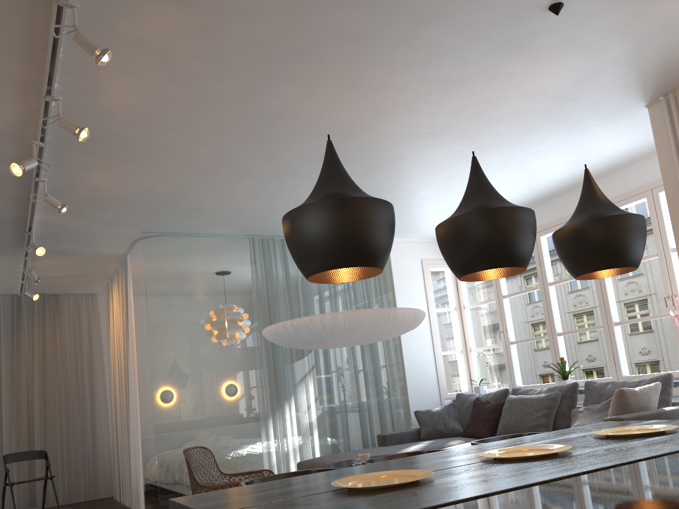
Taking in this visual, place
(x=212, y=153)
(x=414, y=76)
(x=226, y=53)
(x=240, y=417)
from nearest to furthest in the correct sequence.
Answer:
(x=226, y=53), (x=414, y=76), (x=212, y=153), (x=240, y=417)

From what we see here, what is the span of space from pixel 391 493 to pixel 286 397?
4.63 meters

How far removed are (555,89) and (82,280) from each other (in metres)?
6.05

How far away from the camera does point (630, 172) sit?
5.72 m

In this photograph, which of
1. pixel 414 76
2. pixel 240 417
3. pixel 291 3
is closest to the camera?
pixel 291 3

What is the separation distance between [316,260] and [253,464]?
176 inches

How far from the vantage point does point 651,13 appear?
338 centimetres

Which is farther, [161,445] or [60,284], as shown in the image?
[60,284]

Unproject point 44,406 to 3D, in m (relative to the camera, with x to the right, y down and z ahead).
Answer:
(-3.80, 1.96, 7.89)

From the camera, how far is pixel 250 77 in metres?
3.54

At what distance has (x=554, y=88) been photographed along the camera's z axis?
4.12 metres

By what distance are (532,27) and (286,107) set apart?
148cm

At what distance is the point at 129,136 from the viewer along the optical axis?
13.3ft

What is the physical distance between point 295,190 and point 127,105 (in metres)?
2.00

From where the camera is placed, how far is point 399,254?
24.6ft

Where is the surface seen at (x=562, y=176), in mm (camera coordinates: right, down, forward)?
(2090, -731, 5908)

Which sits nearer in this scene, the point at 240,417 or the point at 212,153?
the point at 212,153

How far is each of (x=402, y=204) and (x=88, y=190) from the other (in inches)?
114

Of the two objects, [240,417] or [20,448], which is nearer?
[240,417]

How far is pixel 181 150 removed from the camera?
437 centimetres

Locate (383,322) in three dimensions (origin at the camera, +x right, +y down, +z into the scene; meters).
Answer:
(0.35, 0.55, 4.99)

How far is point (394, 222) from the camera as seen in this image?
2.23 m

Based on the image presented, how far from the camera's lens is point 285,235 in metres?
2.22
